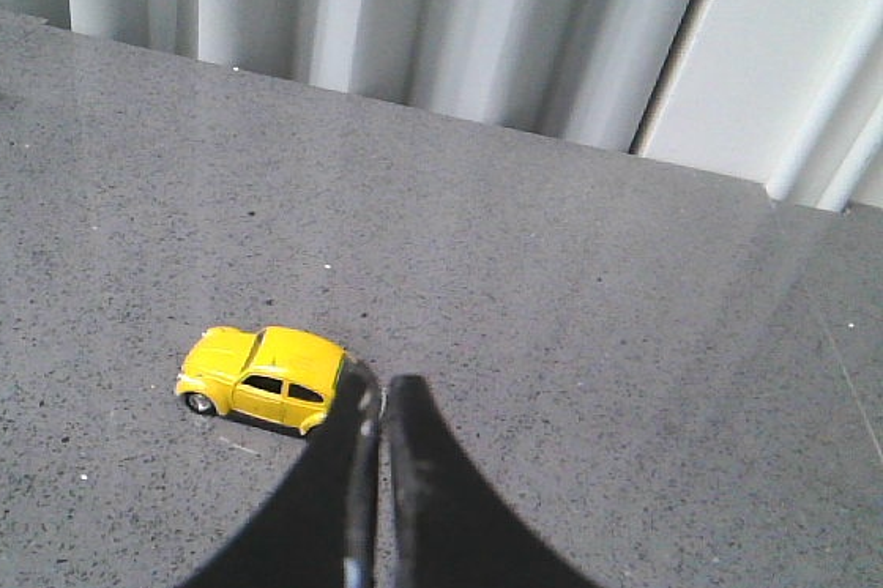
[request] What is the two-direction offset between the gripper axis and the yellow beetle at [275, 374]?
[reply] 5.2 cm left, then 14.1 cm down
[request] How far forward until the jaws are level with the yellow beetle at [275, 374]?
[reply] 23.9 cm
